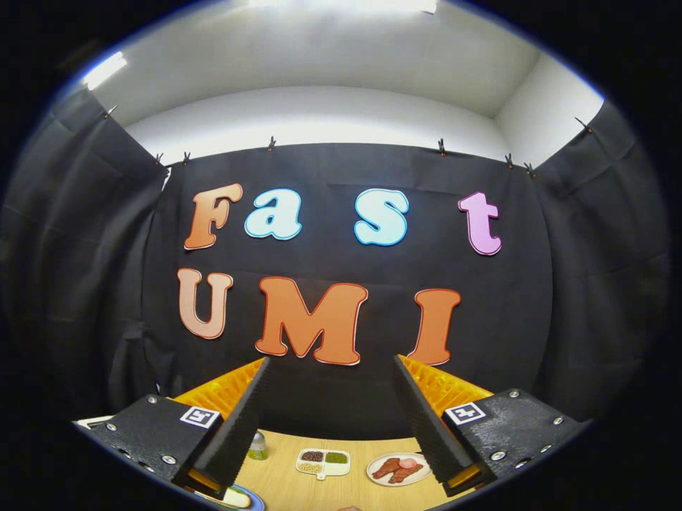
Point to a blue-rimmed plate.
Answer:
(257, 504)

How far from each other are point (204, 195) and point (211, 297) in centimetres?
54.3

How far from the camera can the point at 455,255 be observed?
0.732 metres

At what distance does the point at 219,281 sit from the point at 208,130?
1574mm

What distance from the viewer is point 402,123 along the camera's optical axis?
58.38 inches

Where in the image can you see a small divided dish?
(323, 463)

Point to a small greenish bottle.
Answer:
(258, 446)

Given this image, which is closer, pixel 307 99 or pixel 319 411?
pixel 319 411

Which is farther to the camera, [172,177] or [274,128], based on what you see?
[274,128]

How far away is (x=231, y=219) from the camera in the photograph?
0.853 metres

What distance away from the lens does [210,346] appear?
2.468 ft

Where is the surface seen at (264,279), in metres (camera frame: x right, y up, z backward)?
(-0.259, -0.091, -0.757)

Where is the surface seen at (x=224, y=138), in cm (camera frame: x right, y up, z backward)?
(-86.7, 102.5, -138.9)

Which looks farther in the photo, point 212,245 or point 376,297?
point 212,245

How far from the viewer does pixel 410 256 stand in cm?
73.9

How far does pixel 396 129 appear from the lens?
1462 millimetres

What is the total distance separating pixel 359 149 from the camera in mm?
908

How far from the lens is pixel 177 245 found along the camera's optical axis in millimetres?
863

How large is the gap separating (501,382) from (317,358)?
708mm

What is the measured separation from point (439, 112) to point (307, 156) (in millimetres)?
1548
